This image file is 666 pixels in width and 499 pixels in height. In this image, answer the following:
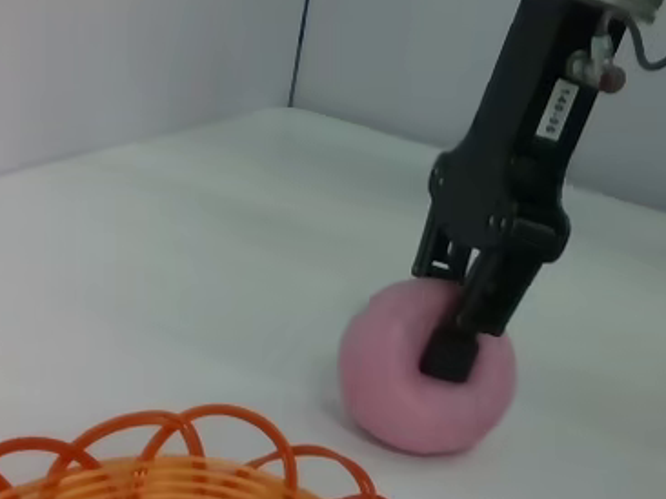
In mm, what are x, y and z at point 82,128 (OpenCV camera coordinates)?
(-150, -73, 675)

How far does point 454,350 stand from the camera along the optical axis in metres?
0.39

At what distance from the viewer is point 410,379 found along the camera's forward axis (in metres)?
0.40

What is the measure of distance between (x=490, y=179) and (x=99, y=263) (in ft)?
0.77

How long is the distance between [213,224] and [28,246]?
0.11 m

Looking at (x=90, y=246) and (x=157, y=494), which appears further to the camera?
(x=90, y=246)

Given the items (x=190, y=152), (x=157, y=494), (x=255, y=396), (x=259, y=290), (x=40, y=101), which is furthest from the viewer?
(x=190, y=152)

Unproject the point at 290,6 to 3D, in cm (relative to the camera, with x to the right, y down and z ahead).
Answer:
(-3.2, -18.3, 84.7)

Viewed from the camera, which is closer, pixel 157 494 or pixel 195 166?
pixel 157 494

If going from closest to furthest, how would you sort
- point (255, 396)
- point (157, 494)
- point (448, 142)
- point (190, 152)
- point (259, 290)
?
point (157, 494) → point (255, 396) → point (259, 290) → point (190, 152) → point (448, 142)

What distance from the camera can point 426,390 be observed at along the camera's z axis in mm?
396

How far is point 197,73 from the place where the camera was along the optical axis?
76.3cm

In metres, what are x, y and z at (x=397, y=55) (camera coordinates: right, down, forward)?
(0.050, -0.149, 0.856)

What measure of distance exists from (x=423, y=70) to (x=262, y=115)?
0.13 m

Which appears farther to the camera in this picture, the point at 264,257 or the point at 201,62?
the point at 201,62

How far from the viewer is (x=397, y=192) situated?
72.7cm

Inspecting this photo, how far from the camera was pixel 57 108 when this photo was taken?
648 mm

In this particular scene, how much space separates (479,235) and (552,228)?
0.02 m

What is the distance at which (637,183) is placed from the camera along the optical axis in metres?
0.80

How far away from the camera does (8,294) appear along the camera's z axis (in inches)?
19.16

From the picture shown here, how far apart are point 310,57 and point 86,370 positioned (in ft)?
1.65

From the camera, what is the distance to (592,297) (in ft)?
1.96

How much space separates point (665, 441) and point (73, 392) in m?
0.24
